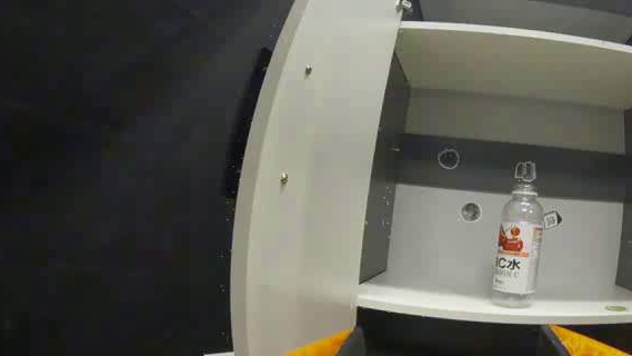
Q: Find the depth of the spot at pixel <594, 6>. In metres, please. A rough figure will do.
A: 0.43 m
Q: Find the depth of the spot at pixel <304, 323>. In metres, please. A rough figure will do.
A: 0.29 m
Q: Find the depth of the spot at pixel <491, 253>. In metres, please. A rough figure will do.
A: 0.62 m
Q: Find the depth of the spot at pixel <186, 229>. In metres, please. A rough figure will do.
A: 0.92 m
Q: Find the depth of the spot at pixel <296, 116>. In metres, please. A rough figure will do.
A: 0.25 m
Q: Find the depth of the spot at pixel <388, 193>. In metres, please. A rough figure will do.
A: 0.64 m
